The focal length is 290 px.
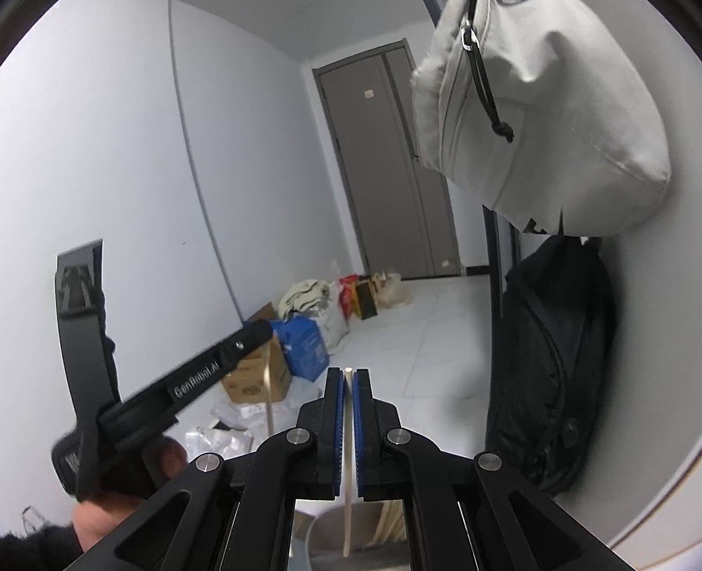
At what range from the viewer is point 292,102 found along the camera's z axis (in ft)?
6.269

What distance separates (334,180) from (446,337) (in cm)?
160.0

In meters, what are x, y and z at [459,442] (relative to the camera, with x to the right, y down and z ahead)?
(0.378, 0.535, 0.855)

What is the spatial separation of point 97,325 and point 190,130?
4.650 ft

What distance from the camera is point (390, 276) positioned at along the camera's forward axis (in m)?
2.056

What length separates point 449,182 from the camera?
206.7cm

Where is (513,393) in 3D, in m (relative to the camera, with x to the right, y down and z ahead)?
(0.199, 0.129, 0.300)

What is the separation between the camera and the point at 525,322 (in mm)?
295

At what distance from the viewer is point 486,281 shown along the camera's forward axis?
2.077m

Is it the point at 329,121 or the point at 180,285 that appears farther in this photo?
the point at 329,121

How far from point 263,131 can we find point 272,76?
56.5 cm

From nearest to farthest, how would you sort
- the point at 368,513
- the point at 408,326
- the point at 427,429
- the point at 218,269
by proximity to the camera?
the point at 368,513 → the point at 427,429 → the point at 218,269 → the point at 408,326

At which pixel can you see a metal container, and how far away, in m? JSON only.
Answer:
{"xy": [327, 549], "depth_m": 0.193}

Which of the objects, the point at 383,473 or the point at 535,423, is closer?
the point at 383,473

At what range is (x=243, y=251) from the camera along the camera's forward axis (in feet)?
4.679

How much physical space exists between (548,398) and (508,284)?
0.608ft

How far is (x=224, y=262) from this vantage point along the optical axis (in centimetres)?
130.0

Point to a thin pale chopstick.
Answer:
(349, 504)

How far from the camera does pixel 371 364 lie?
4.770 ft
